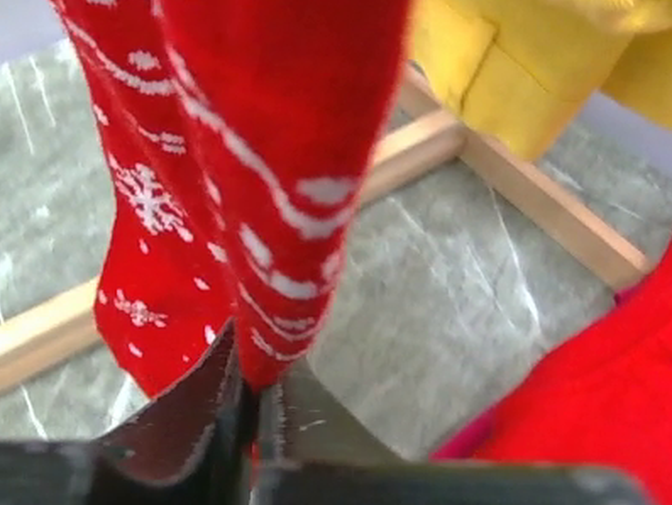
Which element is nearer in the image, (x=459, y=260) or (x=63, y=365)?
(x=63, y=365)

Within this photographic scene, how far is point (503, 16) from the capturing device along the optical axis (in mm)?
250

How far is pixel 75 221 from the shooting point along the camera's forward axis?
35.5cm

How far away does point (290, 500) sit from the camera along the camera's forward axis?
32 mm

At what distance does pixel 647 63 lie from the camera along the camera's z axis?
237 millimetres

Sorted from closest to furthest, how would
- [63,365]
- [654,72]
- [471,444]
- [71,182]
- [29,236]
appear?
[654,72] < [471,444] < [63,365] < [29,236] < [71,182]

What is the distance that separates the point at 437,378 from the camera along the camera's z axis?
326 mm

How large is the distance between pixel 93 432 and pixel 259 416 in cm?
22.2

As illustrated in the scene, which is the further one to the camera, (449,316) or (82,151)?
(82,151)

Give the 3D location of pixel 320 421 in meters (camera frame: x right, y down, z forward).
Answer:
(-0.002, 0.022, 0.088)

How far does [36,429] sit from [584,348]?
24.5 cm

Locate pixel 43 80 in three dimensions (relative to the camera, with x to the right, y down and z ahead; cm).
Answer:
(-19.3, -11.3, 42.2)

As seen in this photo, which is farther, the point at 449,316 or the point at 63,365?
the point at 449,316

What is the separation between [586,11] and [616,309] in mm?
177

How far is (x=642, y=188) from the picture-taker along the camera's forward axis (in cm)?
43.1

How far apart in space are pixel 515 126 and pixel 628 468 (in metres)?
0.142

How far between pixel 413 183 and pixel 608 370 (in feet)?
0.537

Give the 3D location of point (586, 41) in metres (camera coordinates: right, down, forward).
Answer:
(0.085, -0.071, 0.230)

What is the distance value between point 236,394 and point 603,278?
32.1 cm

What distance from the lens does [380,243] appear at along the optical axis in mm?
374

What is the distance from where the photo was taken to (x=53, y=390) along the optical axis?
0.294 meters

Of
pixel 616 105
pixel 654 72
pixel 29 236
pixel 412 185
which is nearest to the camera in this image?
pixel 654 72

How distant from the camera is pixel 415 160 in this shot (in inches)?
15.40
